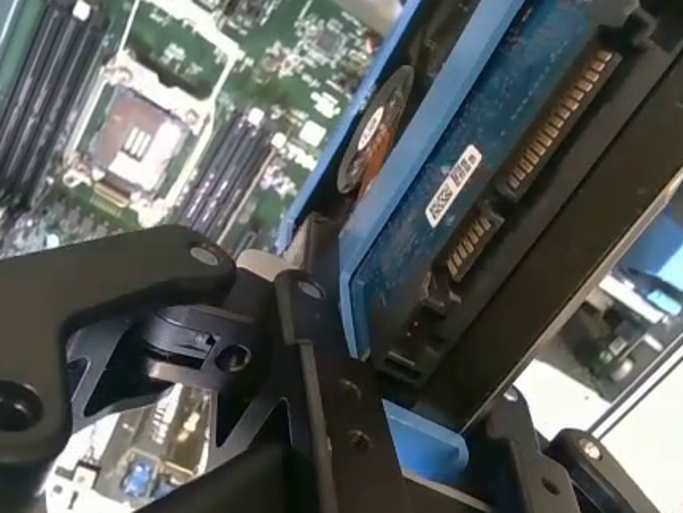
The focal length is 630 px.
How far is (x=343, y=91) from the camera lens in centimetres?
42.5

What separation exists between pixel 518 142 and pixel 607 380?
0.311 m

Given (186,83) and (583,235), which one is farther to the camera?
(186,83)

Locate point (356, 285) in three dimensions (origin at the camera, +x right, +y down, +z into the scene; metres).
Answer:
(0.003, 0.006, 0.128)

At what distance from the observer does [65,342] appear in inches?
3.21

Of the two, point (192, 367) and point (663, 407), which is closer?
point (192, 367)

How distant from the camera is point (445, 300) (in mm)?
111

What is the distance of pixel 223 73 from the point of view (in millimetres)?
419

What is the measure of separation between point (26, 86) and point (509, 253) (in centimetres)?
40.8

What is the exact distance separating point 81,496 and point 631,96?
37.6 centimetres

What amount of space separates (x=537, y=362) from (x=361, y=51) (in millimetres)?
225

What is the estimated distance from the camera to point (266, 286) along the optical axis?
0.124m

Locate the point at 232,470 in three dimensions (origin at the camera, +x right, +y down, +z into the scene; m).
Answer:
(-0.014, 0.028, 0.082)

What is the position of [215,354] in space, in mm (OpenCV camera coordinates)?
(-23, 18, 113)

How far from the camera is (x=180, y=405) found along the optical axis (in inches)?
18.22

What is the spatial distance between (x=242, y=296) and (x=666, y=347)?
0.310m

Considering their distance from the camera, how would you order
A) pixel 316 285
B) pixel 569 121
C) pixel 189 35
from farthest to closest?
pixel 189 35 → pixel 316 285 → pixel 569 121

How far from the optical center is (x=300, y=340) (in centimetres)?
10.5

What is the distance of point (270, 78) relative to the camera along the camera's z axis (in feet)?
1.380

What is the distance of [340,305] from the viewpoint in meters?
0.123

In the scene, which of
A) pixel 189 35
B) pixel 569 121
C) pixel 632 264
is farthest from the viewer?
pixel 189 35

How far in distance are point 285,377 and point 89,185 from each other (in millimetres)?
392

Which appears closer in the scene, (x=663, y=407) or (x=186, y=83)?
(x=663, y=407)
